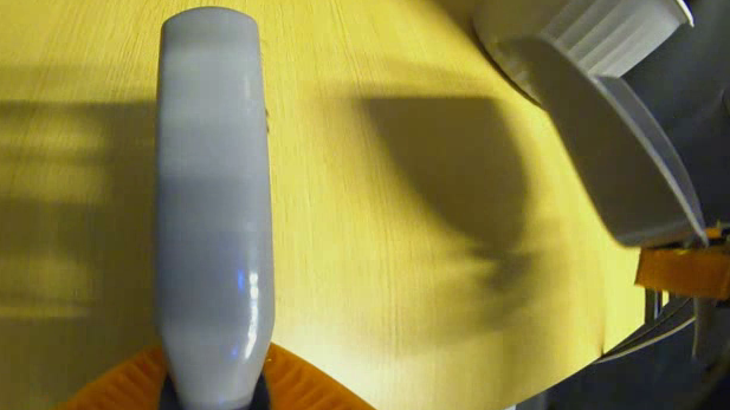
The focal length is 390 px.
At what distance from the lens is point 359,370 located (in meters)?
0.198

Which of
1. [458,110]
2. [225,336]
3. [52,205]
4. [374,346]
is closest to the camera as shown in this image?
[225,336]

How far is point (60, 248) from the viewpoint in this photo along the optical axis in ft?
0.457

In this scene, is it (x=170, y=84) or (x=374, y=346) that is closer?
(x=170, y=84)

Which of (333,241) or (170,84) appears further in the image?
(333,241)

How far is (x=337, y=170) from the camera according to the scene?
231mm

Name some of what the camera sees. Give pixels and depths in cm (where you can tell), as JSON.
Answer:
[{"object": "bin", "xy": [580, 6]}, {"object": "dustpan", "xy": [615, 154]}, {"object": "small broom", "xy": [214, 213], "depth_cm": 10.1}]

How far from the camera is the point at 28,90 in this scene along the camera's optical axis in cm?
14.9

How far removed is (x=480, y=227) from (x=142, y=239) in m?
0.226

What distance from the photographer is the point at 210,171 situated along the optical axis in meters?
0.102

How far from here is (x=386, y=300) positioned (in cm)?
21.9

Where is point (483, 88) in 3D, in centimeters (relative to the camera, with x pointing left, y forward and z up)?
(-12.4, 34.6, 12.1)

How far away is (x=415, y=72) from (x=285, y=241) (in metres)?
0.201

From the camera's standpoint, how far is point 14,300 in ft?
0.391

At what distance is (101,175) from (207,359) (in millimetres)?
134

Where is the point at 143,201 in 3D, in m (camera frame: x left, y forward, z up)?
(0.111, 0.167, 0.001)

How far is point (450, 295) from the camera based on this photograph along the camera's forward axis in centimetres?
24.3

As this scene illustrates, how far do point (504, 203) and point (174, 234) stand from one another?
26.5cm
